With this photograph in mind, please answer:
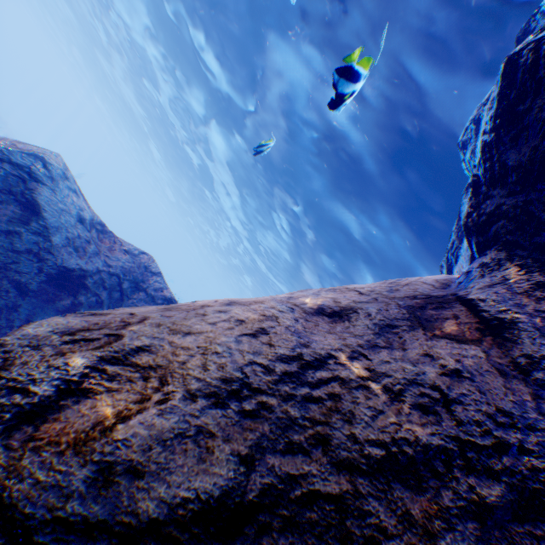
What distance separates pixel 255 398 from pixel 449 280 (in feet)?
7.56

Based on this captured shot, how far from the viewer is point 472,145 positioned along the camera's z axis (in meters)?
4.14

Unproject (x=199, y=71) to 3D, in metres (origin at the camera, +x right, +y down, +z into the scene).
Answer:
(-3.73, -10.26, 13.95)

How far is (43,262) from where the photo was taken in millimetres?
4445

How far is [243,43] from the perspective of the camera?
10180mm

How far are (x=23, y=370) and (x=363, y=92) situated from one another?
9.10 meters

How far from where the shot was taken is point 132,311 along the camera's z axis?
6.92 feet

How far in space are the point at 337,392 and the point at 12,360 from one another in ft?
5.32

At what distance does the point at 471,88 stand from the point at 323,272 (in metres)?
11.3

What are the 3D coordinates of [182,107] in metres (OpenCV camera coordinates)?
(-6.11, -11.21, 18.53)

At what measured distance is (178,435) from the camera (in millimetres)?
1109

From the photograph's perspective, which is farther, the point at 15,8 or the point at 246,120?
the point at 15,8

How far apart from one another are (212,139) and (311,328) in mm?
18570

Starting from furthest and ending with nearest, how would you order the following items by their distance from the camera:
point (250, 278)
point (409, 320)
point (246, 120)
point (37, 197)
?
1. point (250, 278)
2. point (246, 120)
3. point (37, 197)
4. point (409, 320)

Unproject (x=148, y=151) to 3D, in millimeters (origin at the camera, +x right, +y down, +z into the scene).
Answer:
(-16909, -16560, 37188)

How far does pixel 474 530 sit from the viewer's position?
48.2 inches

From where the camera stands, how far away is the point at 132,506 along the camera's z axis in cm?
99

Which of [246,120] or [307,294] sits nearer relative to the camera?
[307,294]

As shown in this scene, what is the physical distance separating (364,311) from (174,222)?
6687 cm

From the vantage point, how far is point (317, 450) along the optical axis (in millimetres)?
1272

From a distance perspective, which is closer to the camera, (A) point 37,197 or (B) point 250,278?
(A) point 37,197

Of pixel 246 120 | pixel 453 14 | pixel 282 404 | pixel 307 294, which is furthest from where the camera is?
pixel 246 120

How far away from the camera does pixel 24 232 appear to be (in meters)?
4.25
